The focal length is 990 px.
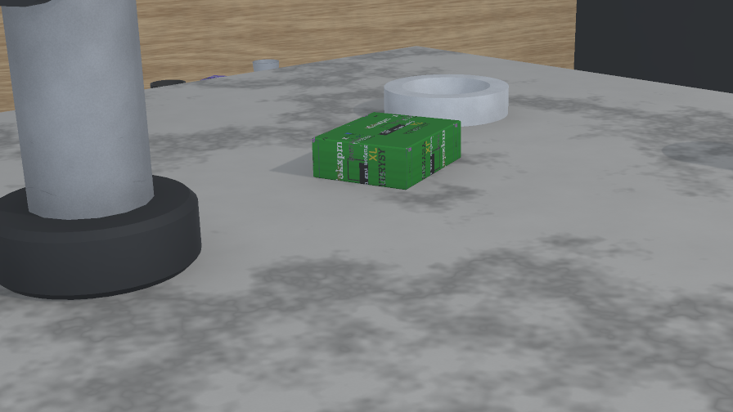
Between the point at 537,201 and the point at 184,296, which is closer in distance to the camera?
the point at 184,296

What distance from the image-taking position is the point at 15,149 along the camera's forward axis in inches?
30.43

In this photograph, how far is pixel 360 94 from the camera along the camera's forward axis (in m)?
0.946

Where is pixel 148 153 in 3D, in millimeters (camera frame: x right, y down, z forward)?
(-114, -27, 517)

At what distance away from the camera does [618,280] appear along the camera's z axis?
1.615ft

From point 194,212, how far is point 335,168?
0.167m

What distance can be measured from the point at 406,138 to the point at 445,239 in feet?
0.414

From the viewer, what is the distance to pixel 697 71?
129.8cm

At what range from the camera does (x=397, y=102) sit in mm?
826

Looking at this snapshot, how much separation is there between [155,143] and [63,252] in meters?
0.316

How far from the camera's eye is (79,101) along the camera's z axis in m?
0.475

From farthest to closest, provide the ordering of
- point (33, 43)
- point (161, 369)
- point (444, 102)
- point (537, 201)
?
point (444, 102), point (537, 201), point (33, 43), point (161, 369)

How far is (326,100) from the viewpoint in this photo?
92.0 centimetres

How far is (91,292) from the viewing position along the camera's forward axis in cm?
48.0

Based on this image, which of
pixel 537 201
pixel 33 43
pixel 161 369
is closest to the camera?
pixel 161 369

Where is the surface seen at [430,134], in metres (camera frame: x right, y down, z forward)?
(0.043, -0.048, 0.671)

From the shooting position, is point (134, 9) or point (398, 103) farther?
point (398, 103)

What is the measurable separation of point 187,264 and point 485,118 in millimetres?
373

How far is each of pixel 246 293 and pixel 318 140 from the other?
20.3 cm

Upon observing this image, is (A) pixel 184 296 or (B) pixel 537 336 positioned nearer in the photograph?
(B) pixel 537 336

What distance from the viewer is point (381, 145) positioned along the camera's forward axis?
2.118ft

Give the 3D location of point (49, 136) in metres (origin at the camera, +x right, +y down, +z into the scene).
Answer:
(-0.154, -0.034, 0.480)

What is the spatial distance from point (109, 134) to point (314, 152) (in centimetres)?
20.7
